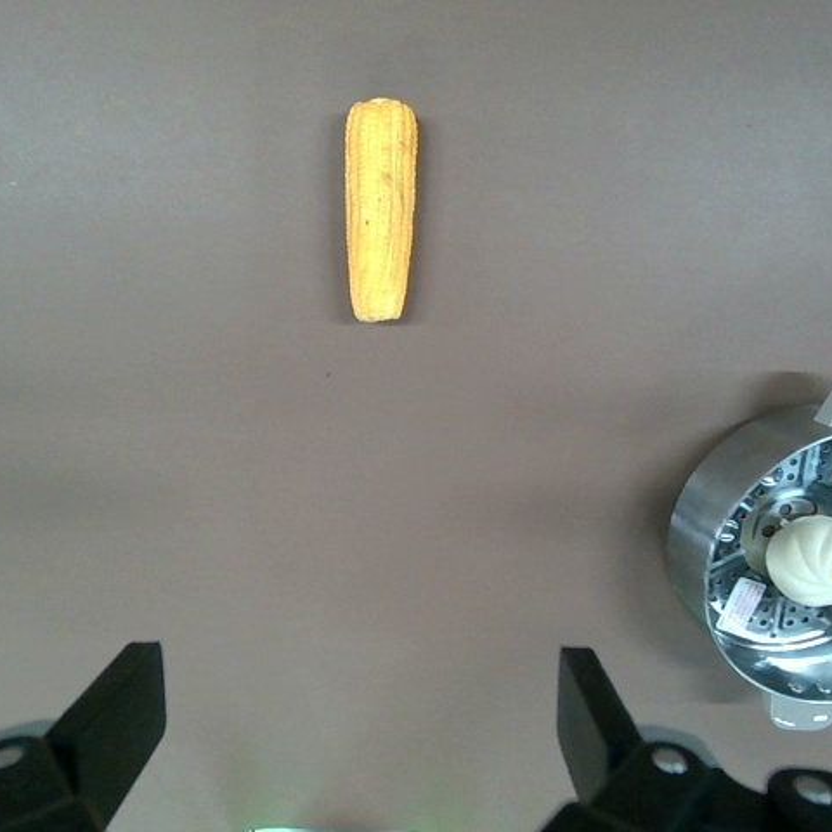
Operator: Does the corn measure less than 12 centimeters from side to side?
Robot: Yes.
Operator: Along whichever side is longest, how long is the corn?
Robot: Roughly 15.2 centimeters.
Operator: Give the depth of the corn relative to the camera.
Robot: Roughly 46.2 centimeters.
